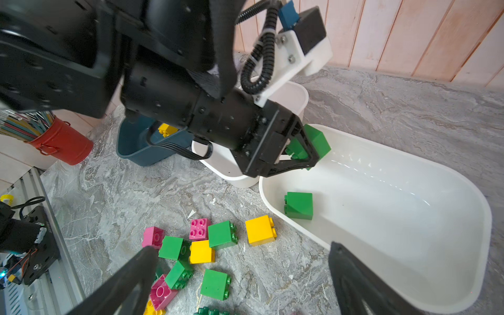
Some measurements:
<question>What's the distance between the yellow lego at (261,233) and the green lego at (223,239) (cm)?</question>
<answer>6.2 centimetres</answer>
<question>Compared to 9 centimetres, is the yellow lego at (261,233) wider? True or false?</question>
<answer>false</answer>
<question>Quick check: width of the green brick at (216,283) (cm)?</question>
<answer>About 4.1 centimetres.</answer>
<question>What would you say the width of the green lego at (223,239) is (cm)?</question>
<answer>Roughly 4.5 centimetres.</answer>
